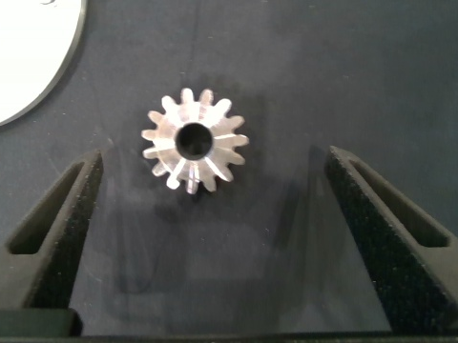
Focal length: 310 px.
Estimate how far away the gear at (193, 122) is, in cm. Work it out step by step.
True size ≈ 3.9 cm
Endpoints: (190, 90), (199, 183)
Apparent size = √((199 - 190)² + (183 - 90)²) = 93 px
Distance = focal length · true size / apparent size = 310 · 3.9 / 93 = 13.0 cm
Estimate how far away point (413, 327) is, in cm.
7.7
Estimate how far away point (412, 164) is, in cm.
14.3
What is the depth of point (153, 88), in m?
0.145
